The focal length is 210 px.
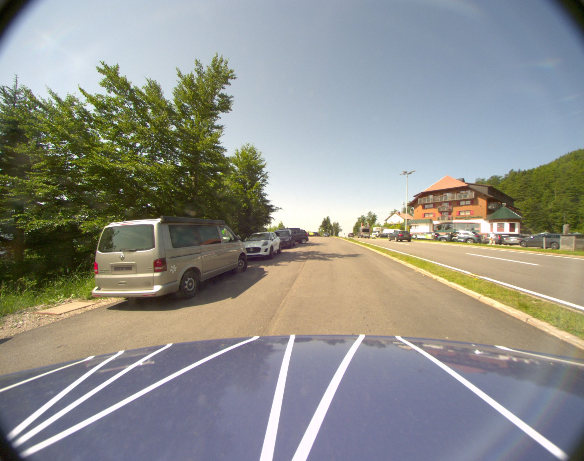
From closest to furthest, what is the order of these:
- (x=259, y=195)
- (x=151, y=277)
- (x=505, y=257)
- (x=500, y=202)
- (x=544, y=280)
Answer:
(x=151, y=277) → (x=544, y=280) → (x=505, y=257) → (x=259, y=195) → (x=500, y=202)

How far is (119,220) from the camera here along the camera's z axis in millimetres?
7750

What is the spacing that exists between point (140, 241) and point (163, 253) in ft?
1.57

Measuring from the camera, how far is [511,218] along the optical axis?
4989cm

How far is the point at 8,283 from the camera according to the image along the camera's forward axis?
27.7 feet

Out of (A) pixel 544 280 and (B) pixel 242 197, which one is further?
(B) pixel 242 197

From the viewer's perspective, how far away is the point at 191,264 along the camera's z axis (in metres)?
5.11

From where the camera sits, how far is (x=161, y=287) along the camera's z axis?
4.27 metres

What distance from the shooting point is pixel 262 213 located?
17622 millimetres

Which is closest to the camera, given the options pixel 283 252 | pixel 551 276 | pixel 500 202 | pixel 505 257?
pixel 551 276

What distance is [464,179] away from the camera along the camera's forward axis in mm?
62484

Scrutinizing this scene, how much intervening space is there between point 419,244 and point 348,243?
7009mm

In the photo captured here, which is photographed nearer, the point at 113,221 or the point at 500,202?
the point at 113,221

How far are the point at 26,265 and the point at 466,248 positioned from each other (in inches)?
990

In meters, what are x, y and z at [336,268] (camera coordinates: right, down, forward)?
(1.81, 1.49, 8.55)

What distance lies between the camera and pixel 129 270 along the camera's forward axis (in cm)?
416

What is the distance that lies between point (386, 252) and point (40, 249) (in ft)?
56.2

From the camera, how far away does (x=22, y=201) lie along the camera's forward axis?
24.0ft

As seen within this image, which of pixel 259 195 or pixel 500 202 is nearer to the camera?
pixel 259 195

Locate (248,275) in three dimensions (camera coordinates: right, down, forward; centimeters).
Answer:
(-173, 165, 800)

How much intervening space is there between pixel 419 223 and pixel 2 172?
78908mm

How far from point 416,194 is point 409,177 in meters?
44.7

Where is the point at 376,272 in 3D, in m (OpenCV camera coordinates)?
(3.07, 1.48, 7.58)
